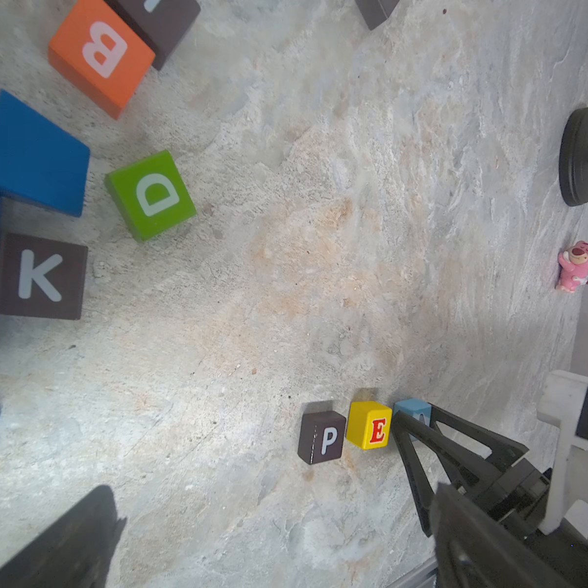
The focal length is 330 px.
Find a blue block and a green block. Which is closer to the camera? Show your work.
Blue block: at (36, 168), depth: about 12.3 cm
Green block: at (147, 186), depth: about 14.5 cm
Depths: 12.3 < 14.5
Answer: blue block
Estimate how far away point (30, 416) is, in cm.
14.4
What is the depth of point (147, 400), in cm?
17.1
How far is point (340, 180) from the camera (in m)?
0.224
